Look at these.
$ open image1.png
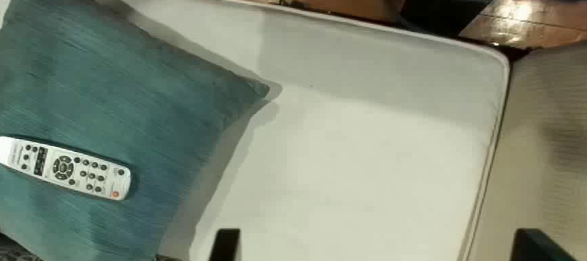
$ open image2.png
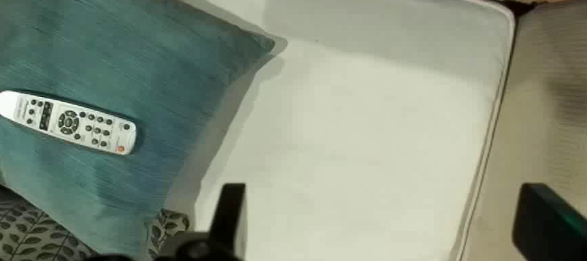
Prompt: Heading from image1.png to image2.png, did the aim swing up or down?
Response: down

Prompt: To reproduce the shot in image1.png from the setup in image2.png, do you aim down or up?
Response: up

